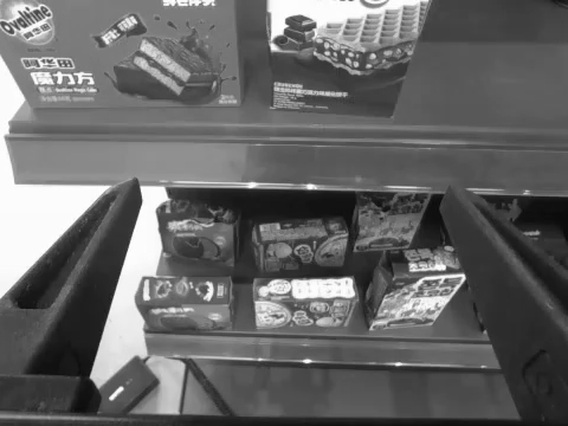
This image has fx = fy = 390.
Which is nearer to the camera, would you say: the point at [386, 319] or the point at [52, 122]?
The point at [52, 122].
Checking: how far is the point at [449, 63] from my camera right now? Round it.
34 cm.
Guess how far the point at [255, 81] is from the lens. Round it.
30 cm.
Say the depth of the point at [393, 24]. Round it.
23 cm.
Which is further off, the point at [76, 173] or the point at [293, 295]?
The point at [293, 295].
